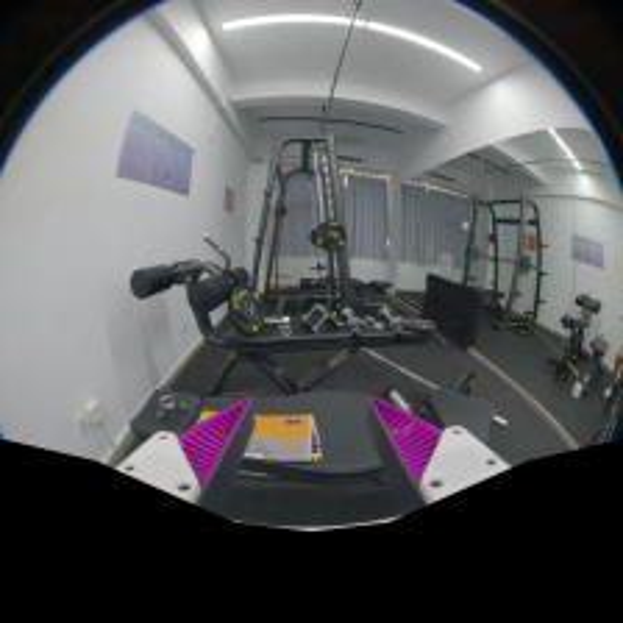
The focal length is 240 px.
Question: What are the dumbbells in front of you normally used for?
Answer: They are normally lifted by hand to exercise and build muscle.

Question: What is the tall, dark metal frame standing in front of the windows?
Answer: It is a gym rack for weight training.

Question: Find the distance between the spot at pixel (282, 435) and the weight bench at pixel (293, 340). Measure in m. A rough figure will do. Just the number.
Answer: 0.6

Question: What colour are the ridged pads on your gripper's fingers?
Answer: Purple-magenta

